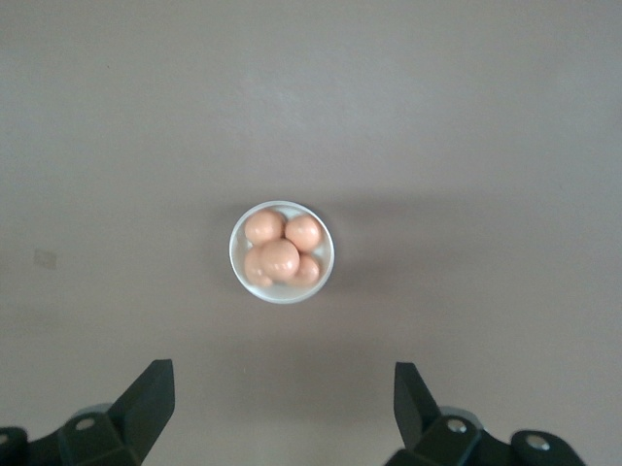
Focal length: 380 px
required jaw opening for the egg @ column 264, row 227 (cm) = 4.7
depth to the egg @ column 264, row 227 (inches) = 16.4
